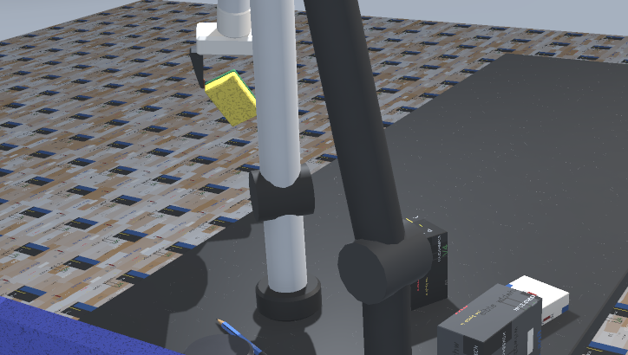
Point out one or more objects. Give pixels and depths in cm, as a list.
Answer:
- sponge (232,97): 157.5 cm
- pencil (235,332): 124.0 cm
- box (490,338): 106.4 cm

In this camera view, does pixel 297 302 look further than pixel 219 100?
No

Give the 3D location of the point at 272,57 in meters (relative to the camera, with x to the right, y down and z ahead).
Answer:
(-0.048, -0.141, 1.139)

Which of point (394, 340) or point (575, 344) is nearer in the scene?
point (394, 340)

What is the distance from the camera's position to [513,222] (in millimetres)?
1525

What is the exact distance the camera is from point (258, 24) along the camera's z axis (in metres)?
1.126

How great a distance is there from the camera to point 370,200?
0.959m

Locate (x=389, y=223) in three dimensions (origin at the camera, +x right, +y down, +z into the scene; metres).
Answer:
(0.076, 0.046, 0.967)

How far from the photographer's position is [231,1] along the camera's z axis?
1.439 metres

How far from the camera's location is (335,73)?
934mm

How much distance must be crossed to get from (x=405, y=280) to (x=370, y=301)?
0.041 metres

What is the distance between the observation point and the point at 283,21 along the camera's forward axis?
1122mm

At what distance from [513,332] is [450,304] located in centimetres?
19.8

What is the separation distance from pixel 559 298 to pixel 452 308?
0.138 meters

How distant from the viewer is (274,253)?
126.1 cm

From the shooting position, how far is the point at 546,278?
134.9 cm

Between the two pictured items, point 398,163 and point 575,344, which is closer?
point 575,344

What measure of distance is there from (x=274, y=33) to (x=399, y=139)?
82.6 cm
